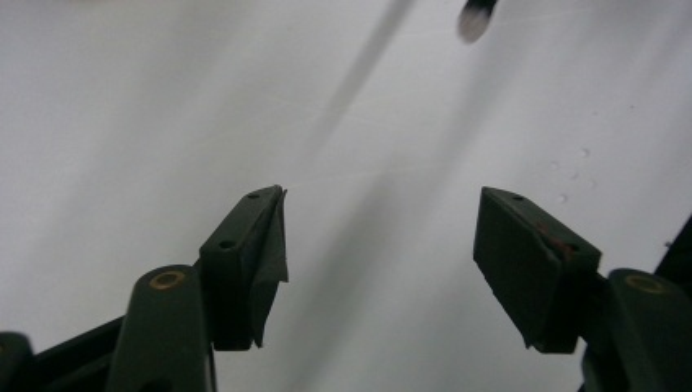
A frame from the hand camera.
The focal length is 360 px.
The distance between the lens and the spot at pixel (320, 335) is 161 millimeters.
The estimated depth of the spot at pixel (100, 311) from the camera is 157 millimeters.
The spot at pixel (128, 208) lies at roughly 155 millimeters from the camera.
